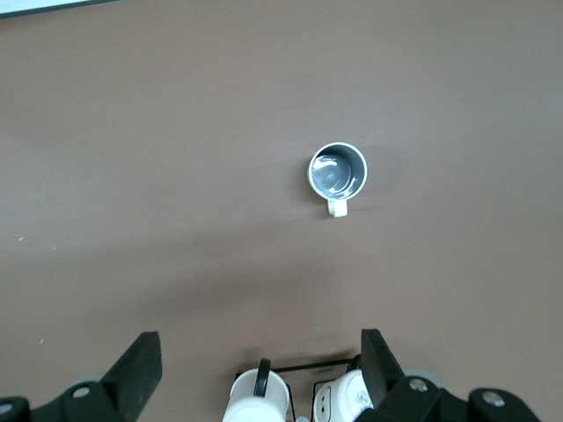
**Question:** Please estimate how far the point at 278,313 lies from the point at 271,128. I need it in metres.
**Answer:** 0.322 m

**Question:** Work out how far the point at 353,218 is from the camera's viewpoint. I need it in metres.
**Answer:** 0.587 m

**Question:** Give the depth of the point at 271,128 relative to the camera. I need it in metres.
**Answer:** 0.575 m

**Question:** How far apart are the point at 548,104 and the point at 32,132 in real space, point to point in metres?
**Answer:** 0.875 m

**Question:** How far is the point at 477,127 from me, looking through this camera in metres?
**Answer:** 0.570 m

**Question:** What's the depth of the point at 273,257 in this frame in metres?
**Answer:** 0.594 m

